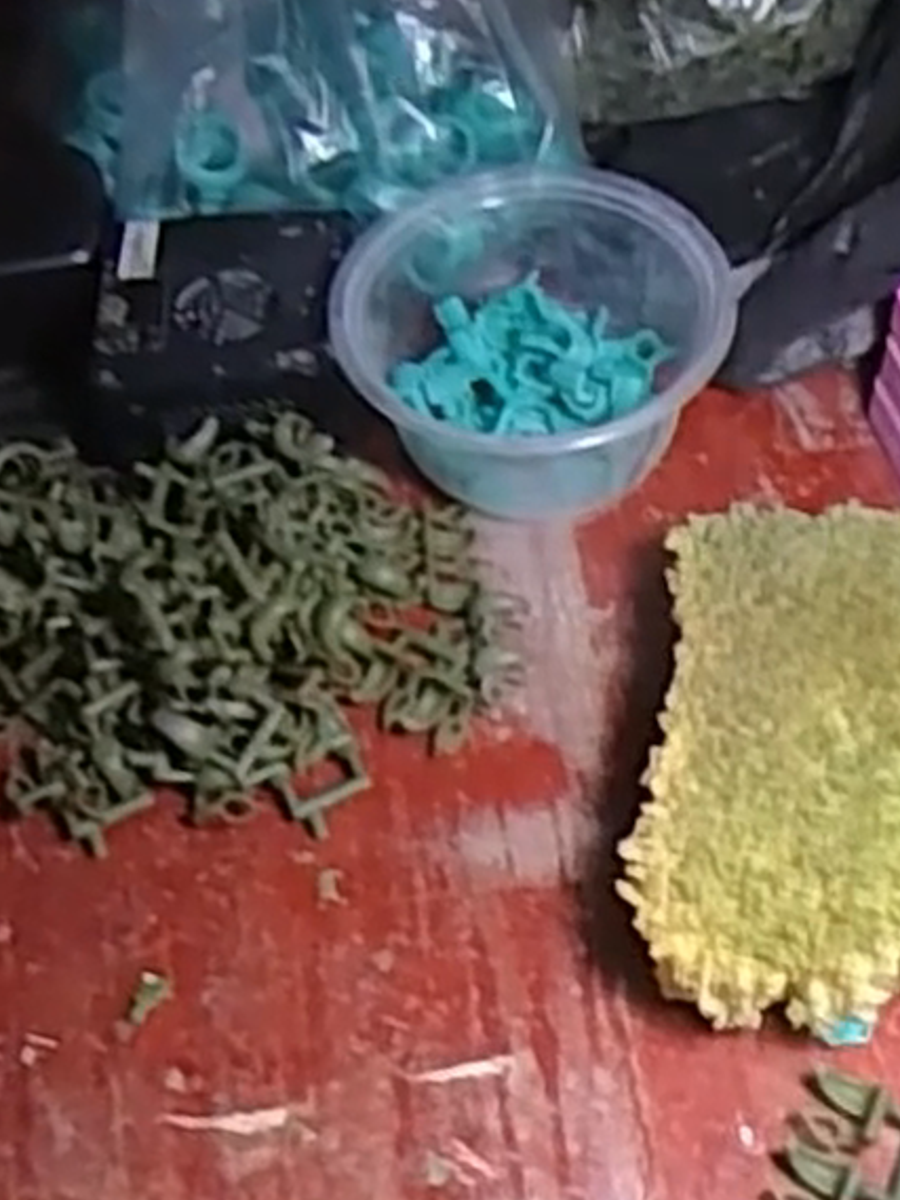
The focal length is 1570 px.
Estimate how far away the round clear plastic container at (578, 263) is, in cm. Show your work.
Endpoints: (326, 322), (737, 322)
Actual size ≈ 12.7 cm
Apparent size = 737 - 326 = 411 px
Depth = focal length · actual size / apparent size = 1570 · 12.7 / 411 = 48.5 cm
